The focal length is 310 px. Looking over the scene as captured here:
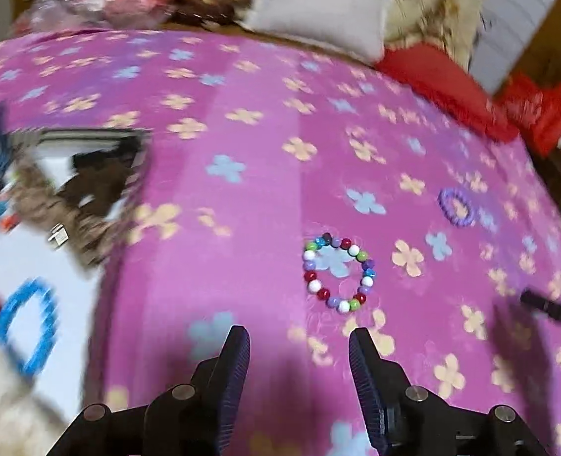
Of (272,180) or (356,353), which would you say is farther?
(272,180)

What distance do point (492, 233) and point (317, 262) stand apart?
0.29m

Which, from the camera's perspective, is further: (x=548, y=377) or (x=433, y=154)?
(x=433, y=154)

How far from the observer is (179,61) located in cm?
43.1

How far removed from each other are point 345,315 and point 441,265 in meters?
0.14

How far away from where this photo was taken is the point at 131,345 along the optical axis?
172 millimetres

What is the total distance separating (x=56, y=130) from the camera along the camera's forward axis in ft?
0.75

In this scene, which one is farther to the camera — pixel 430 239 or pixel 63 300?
pixel 430 239

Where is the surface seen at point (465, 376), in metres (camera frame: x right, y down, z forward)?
(0.165, 0.129, 0.212)

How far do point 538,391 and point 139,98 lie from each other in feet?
1.98

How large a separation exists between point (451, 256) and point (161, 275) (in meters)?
0.29

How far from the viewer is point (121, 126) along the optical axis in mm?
300

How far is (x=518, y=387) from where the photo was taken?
0.21m

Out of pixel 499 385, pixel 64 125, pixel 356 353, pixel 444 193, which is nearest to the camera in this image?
pixel 356 353

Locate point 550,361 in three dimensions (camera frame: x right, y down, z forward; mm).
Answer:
(346, 158, 245)

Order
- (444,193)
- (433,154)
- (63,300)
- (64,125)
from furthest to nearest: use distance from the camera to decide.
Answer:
1. (433,154)
2. (444,193)
3. (64,125)
4. (63,300)

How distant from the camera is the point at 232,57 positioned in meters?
0.48

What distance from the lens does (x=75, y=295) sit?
0.18 meters

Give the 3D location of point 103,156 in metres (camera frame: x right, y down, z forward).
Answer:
(-0.162, -0.069, 0.241)

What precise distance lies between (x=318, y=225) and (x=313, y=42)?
686 mm

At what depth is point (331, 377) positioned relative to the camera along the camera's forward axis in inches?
7.52

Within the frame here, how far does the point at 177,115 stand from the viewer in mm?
331

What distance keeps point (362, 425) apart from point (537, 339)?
281mm
